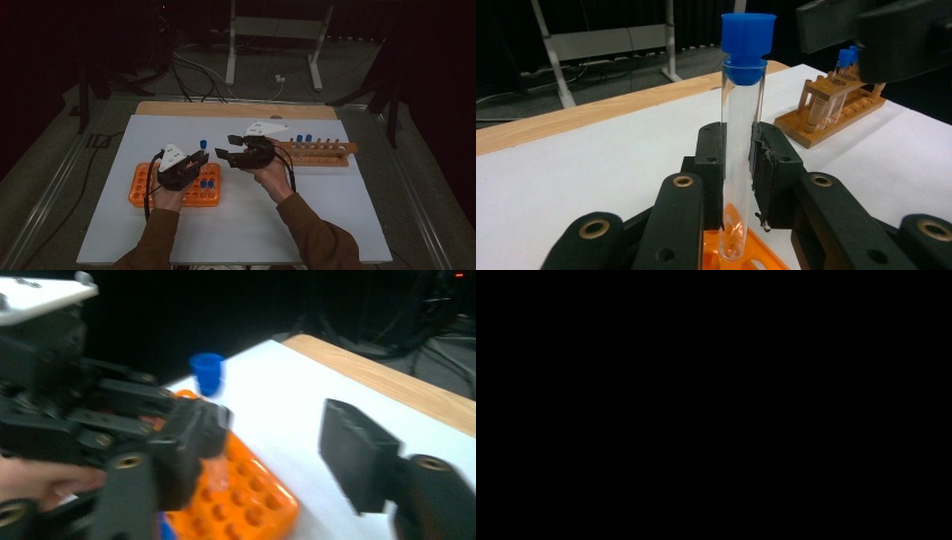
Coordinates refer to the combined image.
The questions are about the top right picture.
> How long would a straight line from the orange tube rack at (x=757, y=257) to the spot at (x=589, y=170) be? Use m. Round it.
0.22 m
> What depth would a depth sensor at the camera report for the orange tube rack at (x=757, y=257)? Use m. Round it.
0.17 m
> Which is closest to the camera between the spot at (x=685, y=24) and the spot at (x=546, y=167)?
the spot at (x=546, y=167)
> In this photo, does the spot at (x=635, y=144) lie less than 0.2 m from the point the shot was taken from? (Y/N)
N
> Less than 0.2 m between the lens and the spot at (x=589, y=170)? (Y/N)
N
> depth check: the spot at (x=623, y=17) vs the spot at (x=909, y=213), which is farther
the spot at (x=623, y=17)
